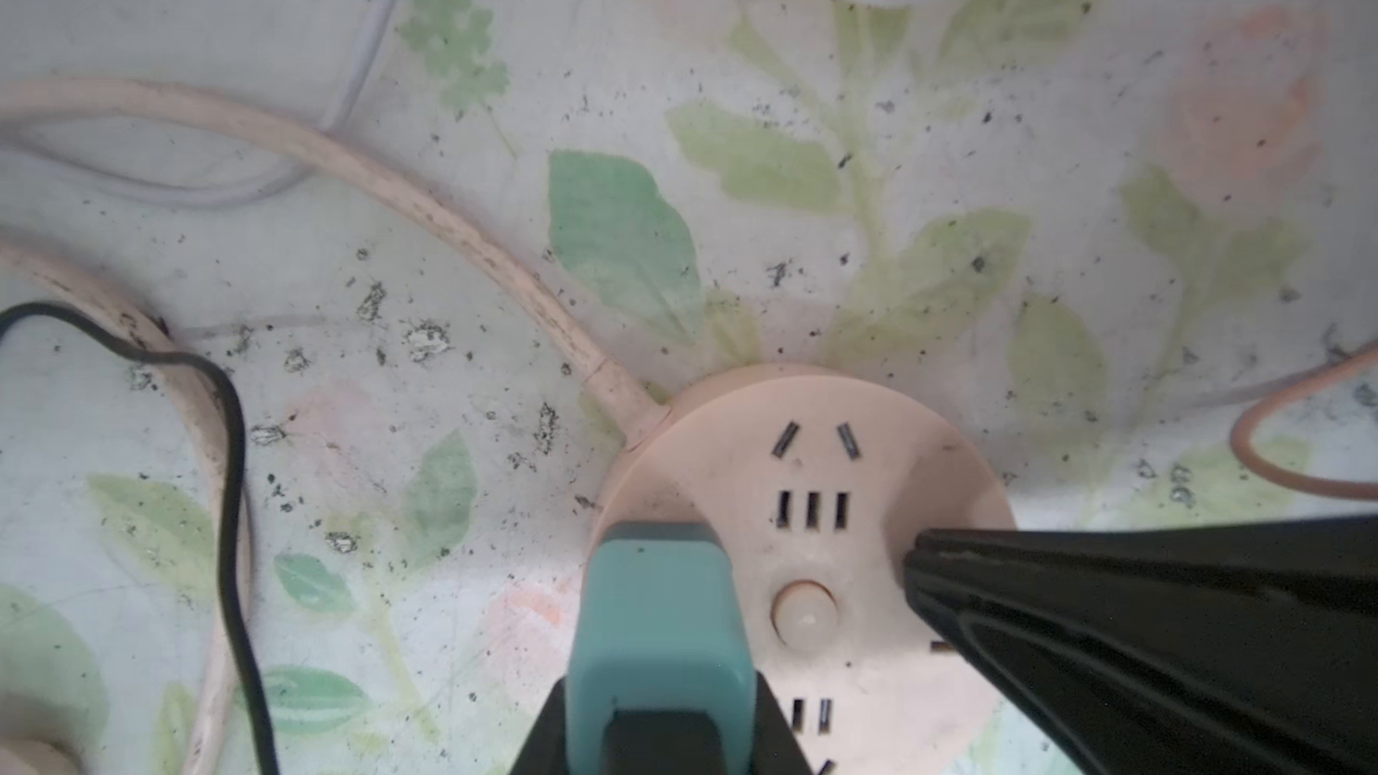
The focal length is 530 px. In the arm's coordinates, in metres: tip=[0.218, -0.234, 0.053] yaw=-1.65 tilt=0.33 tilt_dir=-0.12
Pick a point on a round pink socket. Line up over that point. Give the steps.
Round pink socket: pixel (821, 458)
Going straight down, the gripper lands at: (652, 578)
Gap right in the image ≈ 0.036 m
Gap up in the image ≈ 0.037 m
Image right, in the arm's axes = (cos(yaw), sin(yaw)) = (cos(-1.65), sin(-1.65)) = (-0.079, -0.997)
Image up, in the arm's axes = (-sin(yaw), cos(yaw)) = (0.997, -0.079)
Move = gap right × image right + gap up × image up = 0.036 × (-0.079, -0.997) + 0.037 × (0.997, -0.079) = (0.034, -0.039) m
Target = tip + move = (0.218, -0.234) + (0.034, -0.039) = (0.252, -0.273) m
Distance to move = √(0.034² + (-0.039)²) = 0.052 m
Lined up before moving (within 0.02 m)? 0.052 ≥ 0.02, so no
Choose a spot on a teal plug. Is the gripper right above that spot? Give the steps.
Teal plug: pixel (659, 599)
Going straight down, the gripper lands at: (652, 578)
Gap right in the image ≈ 0.001 m
Gap up in the image ≈ 0.025 m (measured in the arm's xy plane; from this camera angle, the point appears below the landing spot)
Image right, in the arm's axes = (cos(yaw), sin(yaw)) = (cos(-1.65), sin(-1.65)) = (-0.079, -0.997)
Image up, in the arm's axes = (-sin(yaw), cos(yaw)) = (0.997, -0.079)
Move = gap right × image right + gap up × image up = 0.001 × (-0.079, -0.997) + 0.025 × (0.997, -0.079) = (0.025, -0.003) m
Target = tip + move = (0.218, -0.234) + (0.025, -0.003) = (0.243, -0.237) m
Distance to move = √(0.025² + (-0.003)²) = 0.025 m
Lined up (within 0.02 m)? 0.025 ≥ 0.02, so no
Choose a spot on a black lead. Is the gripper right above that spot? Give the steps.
Black lead: pixel (229, 496)
Going straight down, the gripper lands at: (652, 578)
Gap right in the image ≈ -0.109 m
Gap up in the image ≈ 0.023 m
Image right, in the arm's axes = (cos(yaw), sin(yaw)) = (cos(-1.65), sin(-1.65)) = (-0.079, -0.997)
Image up, in the arm's axes = (-sin(yaw), cos(yaw)) = (0.997, -0.079)
Move = gap right × image right + gap up × image up = -0.109 × (-0.079, -0.997) + 0.023 × (0.997, -0.079) = (0.032, 0.107) m
Target = tip + move = (0.218, -0.234) + (0.032, 0.107) = (0.250, -0.127) m
Distance to move = √(0.032² + 0.107²) = 0.112 m
Lined up (within 0.02 m)? 0.112 ≥ 0.02, so no
